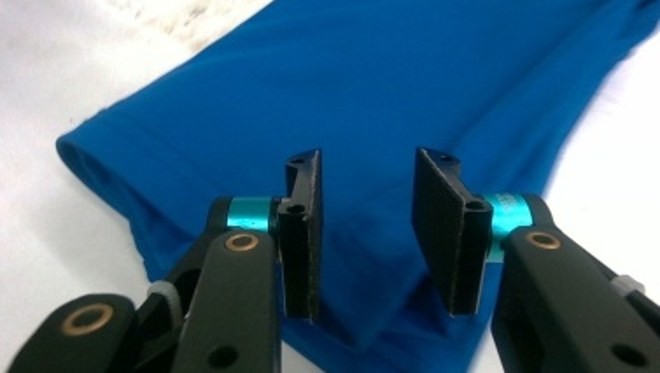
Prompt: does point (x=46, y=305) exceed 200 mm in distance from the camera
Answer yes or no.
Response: no

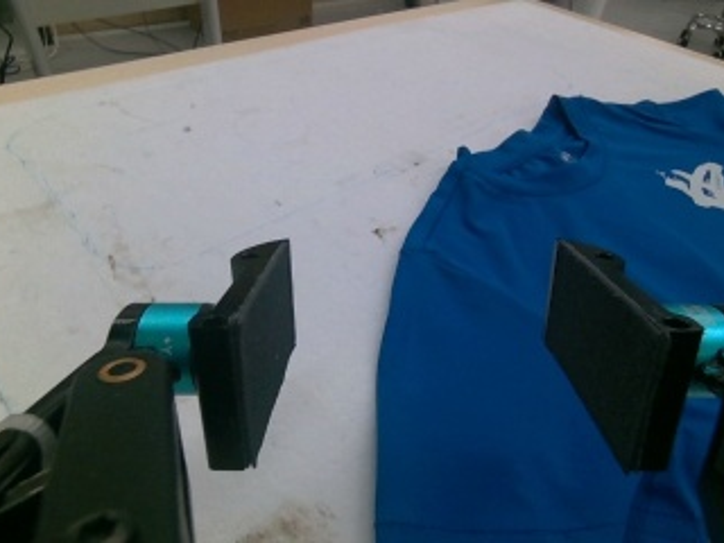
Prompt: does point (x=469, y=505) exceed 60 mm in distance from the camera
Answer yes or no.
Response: yes

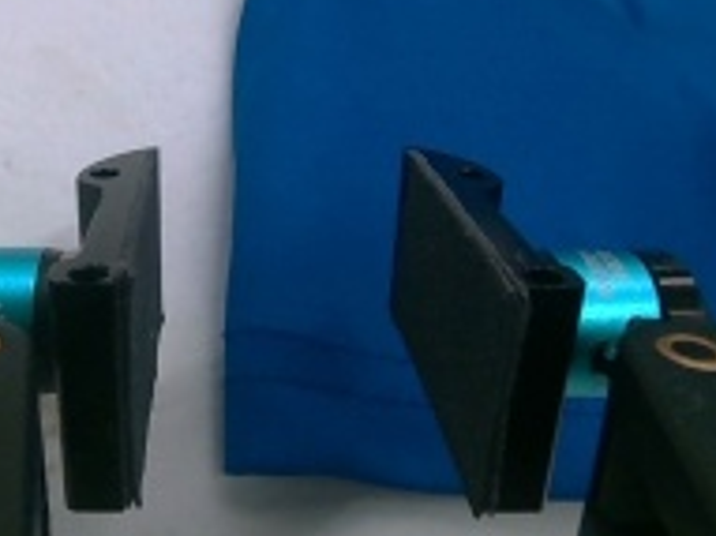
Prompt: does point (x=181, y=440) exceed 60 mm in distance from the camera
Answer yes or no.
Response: yes

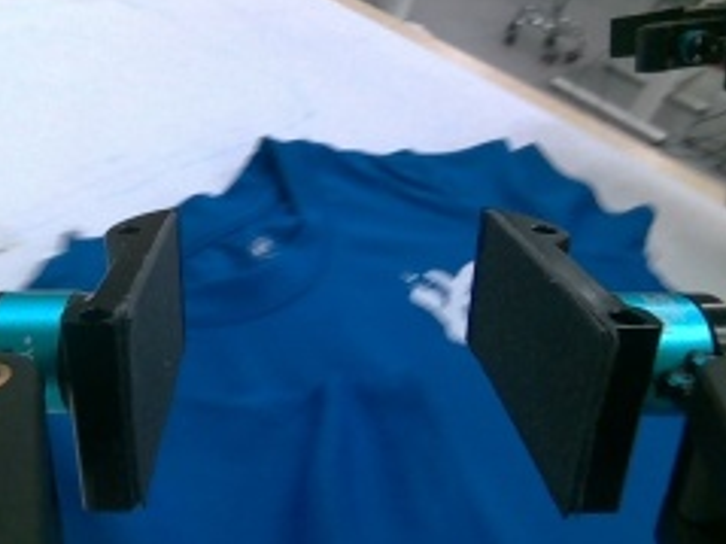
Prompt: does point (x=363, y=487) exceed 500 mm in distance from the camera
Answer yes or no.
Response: no

